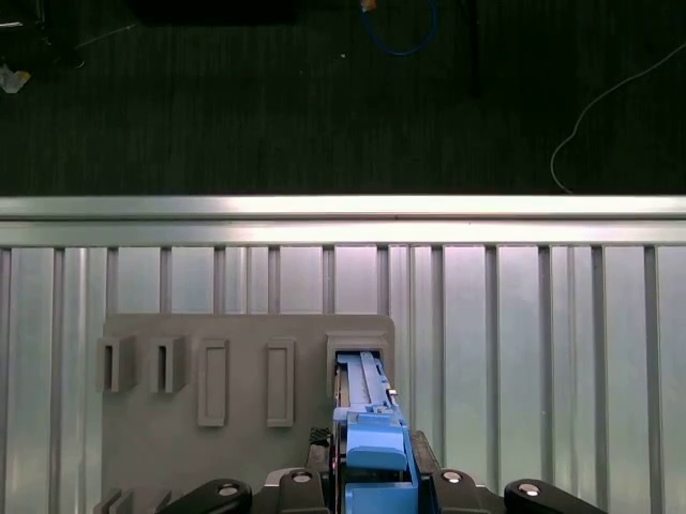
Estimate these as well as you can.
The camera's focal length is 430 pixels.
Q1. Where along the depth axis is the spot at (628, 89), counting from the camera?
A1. 114.1 cm

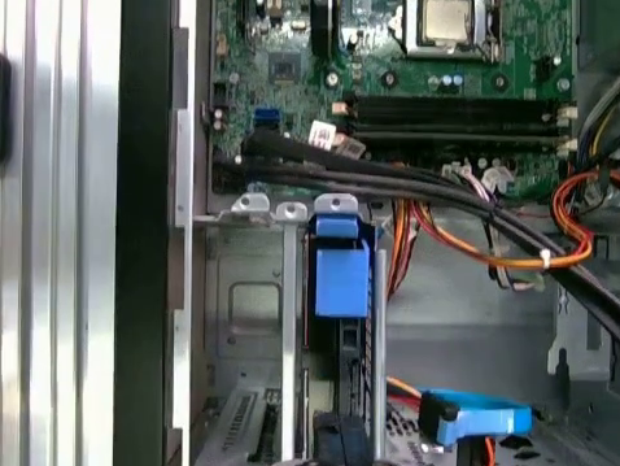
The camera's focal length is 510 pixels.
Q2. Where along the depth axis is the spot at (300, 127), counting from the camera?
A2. 34.5 cm

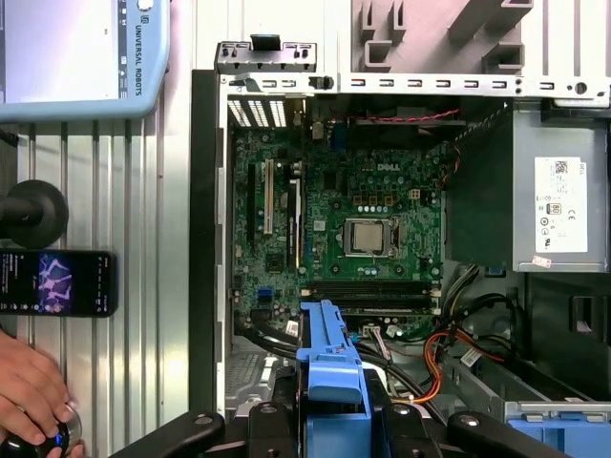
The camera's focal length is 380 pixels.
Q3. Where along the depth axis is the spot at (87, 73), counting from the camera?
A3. 42.6 cm

